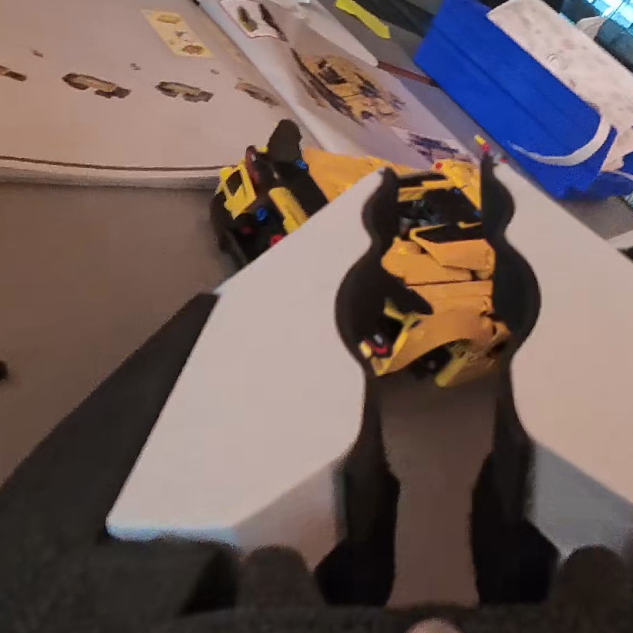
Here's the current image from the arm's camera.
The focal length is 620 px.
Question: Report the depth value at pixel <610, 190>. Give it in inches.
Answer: Depth: 27 inches.

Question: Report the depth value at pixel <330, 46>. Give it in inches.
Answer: 21 inches, roughly.

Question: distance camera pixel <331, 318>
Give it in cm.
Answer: Approximately 9 centimetres.

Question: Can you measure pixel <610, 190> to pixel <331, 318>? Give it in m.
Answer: Somewhere around 0.69 metres.

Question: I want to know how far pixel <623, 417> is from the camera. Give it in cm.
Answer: It's 7 centimetres away.

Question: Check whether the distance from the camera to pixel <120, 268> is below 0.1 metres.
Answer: no

